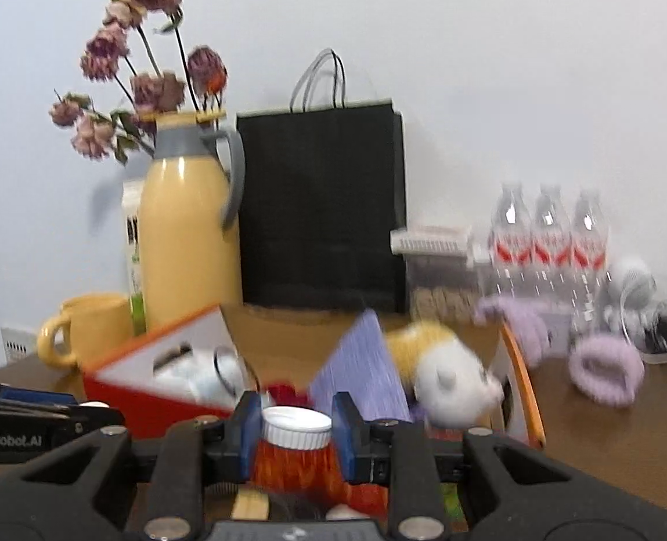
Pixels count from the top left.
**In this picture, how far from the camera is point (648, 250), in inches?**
21.9 inches

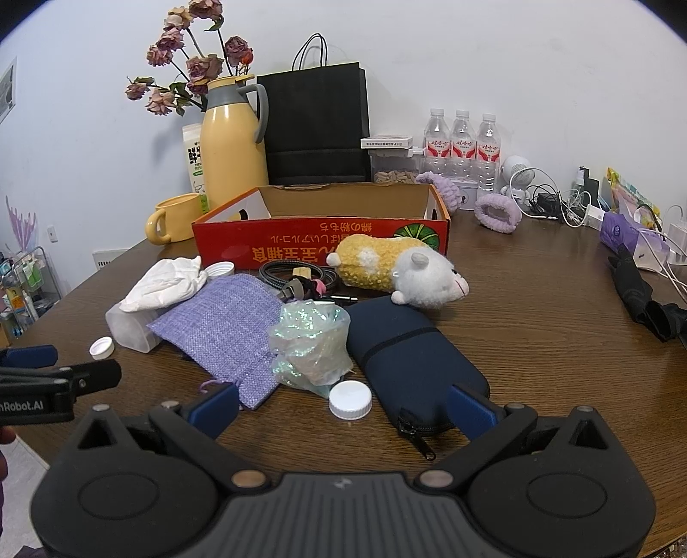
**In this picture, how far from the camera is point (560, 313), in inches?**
11.4 inches

